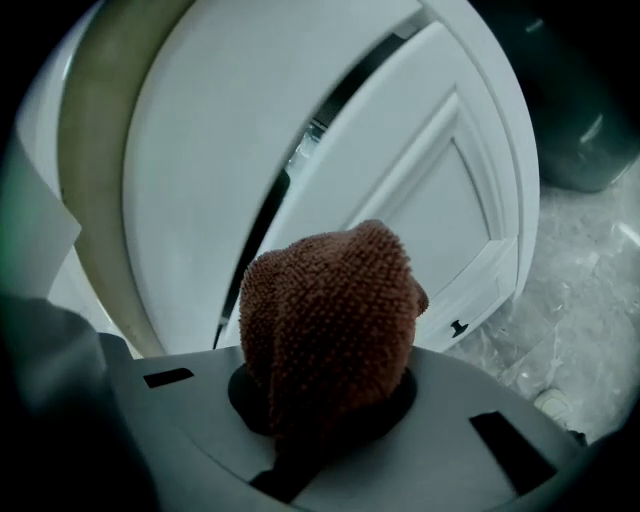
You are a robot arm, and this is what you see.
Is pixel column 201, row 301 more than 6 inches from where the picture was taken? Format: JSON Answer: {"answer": false}
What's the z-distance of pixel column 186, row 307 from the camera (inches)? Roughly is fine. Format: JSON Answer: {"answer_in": 4}
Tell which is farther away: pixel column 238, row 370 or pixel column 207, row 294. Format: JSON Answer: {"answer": "pixel column 207, row 294"}
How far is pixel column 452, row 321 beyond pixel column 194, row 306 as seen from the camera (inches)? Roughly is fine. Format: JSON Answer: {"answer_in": 4}
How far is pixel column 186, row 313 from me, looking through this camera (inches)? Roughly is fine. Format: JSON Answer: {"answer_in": 4}
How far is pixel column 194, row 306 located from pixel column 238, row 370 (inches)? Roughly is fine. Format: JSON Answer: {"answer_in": 3}
